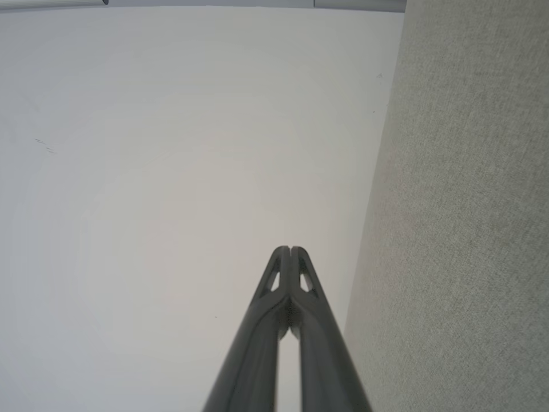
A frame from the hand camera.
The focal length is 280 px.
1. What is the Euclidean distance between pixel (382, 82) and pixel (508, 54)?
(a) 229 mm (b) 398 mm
b
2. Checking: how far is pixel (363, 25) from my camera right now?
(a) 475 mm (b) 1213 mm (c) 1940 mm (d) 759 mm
a
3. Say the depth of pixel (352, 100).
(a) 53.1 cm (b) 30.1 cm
a
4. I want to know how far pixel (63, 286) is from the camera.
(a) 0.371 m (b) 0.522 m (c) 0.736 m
c
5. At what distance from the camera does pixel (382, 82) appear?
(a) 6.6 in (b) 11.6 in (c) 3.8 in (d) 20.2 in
d
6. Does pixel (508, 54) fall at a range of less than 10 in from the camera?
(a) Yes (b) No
a
